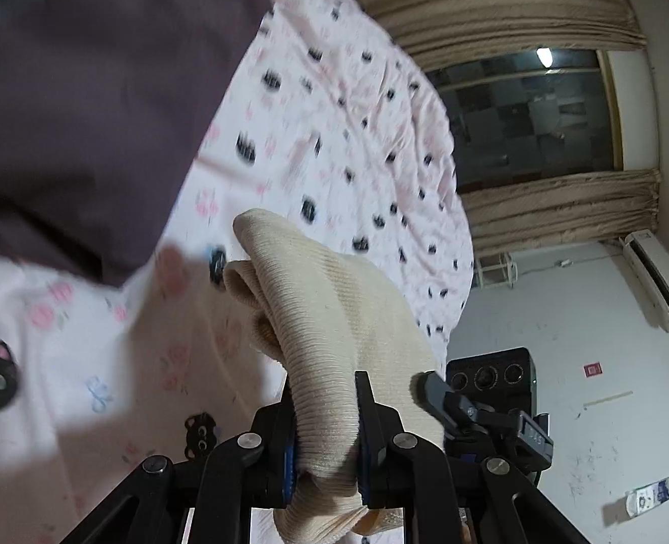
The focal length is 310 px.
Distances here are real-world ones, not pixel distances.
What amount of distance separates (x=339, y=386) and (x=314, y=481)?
0.103 ft

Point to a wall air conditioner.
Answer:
(660, 279)

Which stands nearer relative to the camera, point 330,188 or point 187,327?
point 187,327

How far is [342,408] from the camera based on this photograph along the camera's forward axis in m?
0.09

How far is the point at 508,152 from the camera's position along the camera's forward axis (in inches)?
72.81

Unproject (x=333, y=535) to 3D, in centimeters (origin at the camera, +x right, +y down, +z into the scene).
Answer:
(0.1, 9.9, 8.6)

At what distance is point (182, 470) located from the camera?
62mm

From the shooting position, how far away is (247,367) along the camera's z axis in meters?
0.20

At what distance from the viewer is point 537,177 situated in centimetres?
187.7

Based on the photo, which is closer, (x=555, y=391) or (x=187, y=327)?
(x=187, y=327)

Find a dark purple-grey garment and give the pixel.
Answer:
(59, 103)

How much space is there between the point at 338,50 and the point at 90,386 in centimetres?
69.5

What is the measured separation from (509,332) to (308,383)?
2.14 meters

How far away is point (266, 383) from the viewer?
0.22 m

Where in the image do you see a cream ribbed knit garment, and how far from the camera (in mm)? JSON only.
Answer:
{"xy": [321, 335], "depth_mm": 104}

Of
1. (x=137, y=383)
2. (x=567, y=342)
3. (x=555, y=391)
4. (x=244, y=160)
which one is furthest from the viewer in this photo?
(x=567, y=342)

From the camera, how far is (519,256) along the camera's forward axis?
88.65 inches

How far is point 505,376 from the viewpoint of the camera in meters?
0.22

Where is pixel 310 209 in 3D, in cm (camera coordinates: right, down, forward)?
(-2.8, -7.6, 37.2)

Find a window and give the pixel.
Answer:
(529,112)

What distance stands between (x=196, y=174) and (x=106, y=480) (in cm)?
20.2
